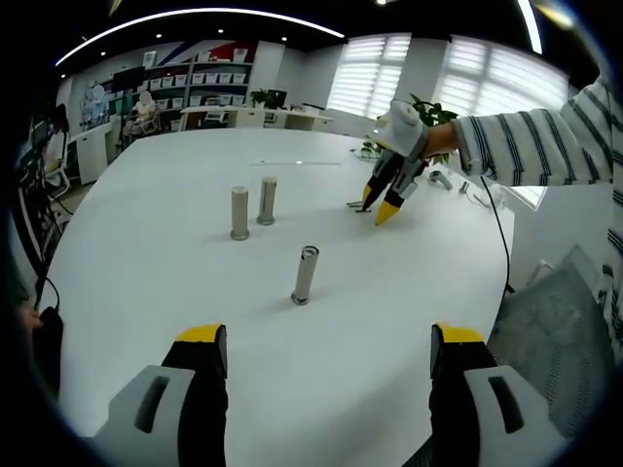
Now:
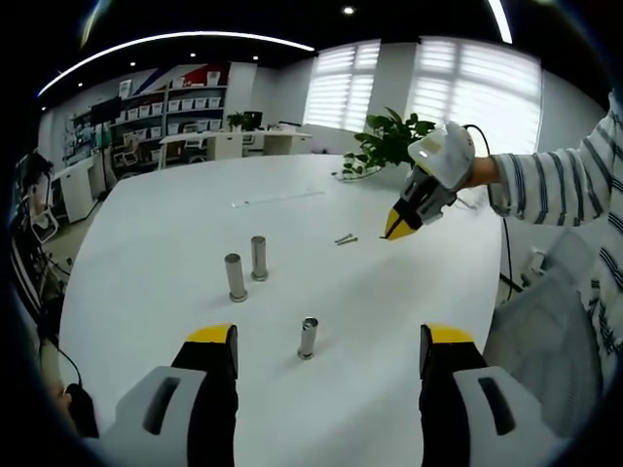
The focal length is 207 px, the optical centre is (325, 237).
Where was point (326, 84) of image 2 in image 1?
[353, 71]
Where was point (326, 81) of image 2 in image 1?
[354, 68]
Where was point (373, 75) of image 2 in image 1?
[401, 67]
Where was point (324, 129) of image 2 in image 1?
[347, 115]
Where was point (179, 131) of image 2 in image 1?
[201, 104]
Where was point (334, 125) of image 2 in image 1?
[358, 113]
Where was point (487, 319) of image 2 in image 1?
[494, 304]
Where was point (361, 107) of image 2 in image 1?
[386, 98]
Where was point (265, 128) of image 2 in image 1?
[288, 108]
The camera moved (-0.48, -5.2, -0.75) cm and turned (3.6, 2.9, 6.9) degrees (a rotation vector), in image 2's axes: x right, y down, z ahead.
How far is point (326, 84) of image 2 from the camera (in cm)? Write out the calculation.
Same point in image 1: (353, 71)
Lens distortion: too large to triangulate
Estimated depth ≈ 322.6 cm
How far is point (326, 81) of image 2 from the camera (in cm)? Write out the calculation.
Same point in image 1: (354, 68)
Lens distortion: too large to triangulate
Estimated depth ≈ 320.5 cm
